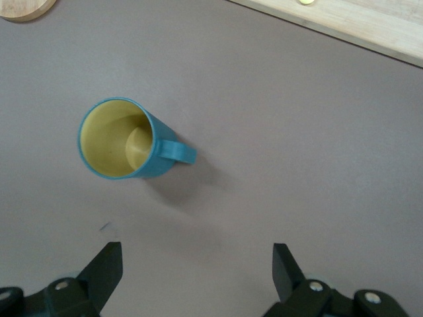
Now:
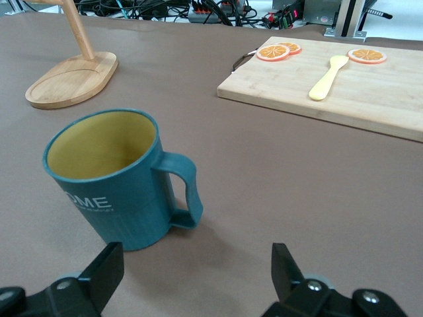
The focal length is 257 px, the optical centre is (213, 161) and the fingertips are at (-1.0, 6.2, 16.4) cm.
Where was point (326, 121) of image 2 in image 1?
[309, 28]
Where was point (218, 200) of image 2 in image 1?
[208, 131]
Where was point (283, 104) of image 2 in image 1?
[269, 8]
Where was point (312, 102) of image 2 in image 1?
[299, 6]
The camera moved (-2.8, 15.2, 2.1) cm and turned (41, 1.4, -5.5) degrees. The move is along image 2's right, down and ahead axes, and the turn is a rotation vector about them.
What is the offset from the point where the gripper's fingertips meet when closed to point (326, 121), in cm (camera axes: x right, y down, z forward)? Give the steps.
In image 1: (309, 28)
Lens distortion: small
Without the rotation = (309, 28) rotated by (-41, -1.4, 5.5) degrees = (297, 232)
Disparity in y = 232 − 121 = 111 px
Pixels from centre = 232 − 161 = 71 px
Depth = (focal length × move down − pixels from centre × move ahead) / disparity = (257 × 15.2 − 71 × 2.1) / 111 = (3906.4 − 149.1) / 111 = 3757.3 / 111 = 33.8 cm
Right of the camera ≈ 15.1 cm
Down from the camera ≈ -5.3 cm
From the fingertips = (right, down, depth) − fingertips = (15.1, -5.3, 33.8) − (-1.0, 6.2, 16.4) = (16.1, -11.5, 17.4) cm
Is that point where the fingertips would close? no
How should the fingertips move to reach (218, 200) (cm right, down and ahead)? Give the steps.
In image 1: (208, 131)
Lens distortion: small
Without the rotation = (208, 131) rotated by (-41, -1.4, 5.5) degrees = (193, 335)
Disparity in y = 335 − 200 = 135 px
Pixels from centre = 335 − 161 = 174 px
Depth = (focal length × move down − pixels from centre × move ahead) / disparity = (257 × 15.2 − 174 × 2.1) / 135 = (3906.4 − 365.4) / 135 = 3541 / 135 = 26.2 cm
Right of the camera = (x − centre x) × depth / focal length = (218 − 213) × 26.2 / 257 = 0.5 cm
Down from the camera = (y − centre y) × depth / focal length = (200 − 161) × 26.2 / 257 = 4.0 cm
From the fingertips = (right, down, depth) − fingertips = (0.5, 4.0, 26.2) − (-1.0, 6.2, 16.4) = (1.5, -2.2, 9.8) cm
Is that point where the fingertips would close? no
